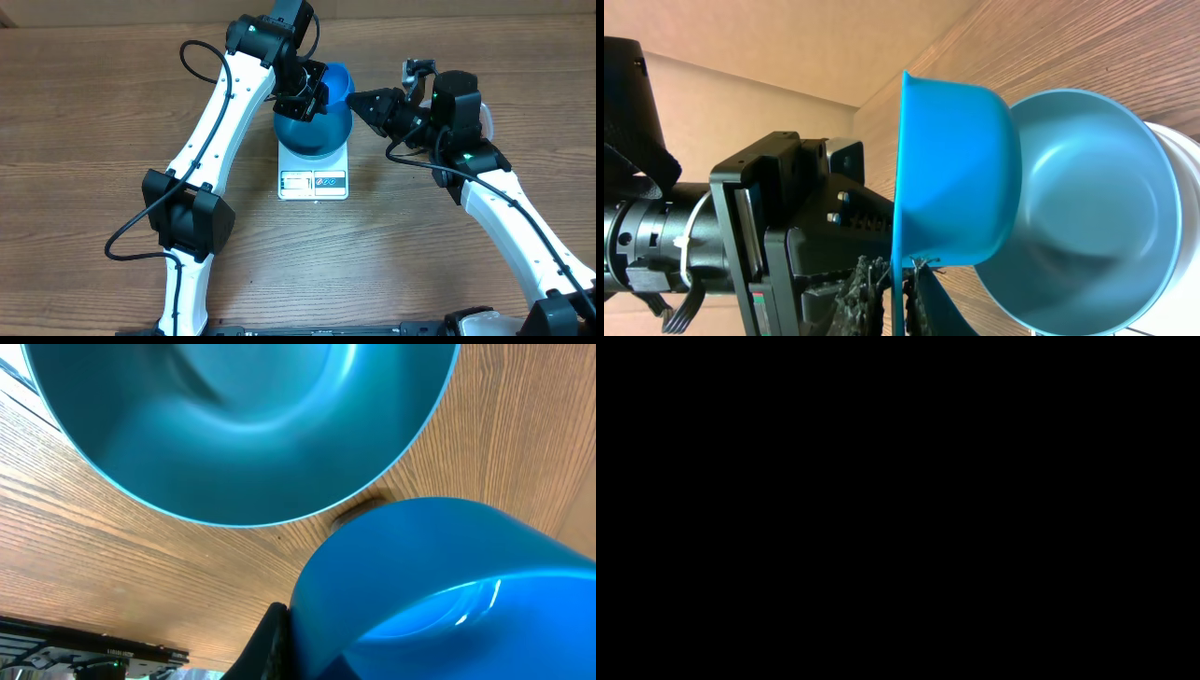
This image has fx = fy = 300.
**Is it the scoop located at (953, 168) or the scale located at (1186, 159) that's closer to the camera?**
The scoop is closer.

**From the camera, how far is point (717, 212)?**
Point (717, 212) sits about 11.3 cm away.

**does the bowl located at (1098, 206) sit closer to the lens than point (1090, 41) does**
yes

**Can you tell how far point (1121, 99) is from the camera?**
26.6 cm.

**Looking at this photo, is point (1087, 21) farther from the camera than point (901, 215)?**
yes

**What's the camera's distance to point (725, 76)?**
That's 74.9 cm.

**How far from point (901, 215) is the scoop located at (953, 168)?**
2.2 cm

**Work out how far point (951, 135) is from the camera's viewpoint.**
I'd estimate 9.6 cm.

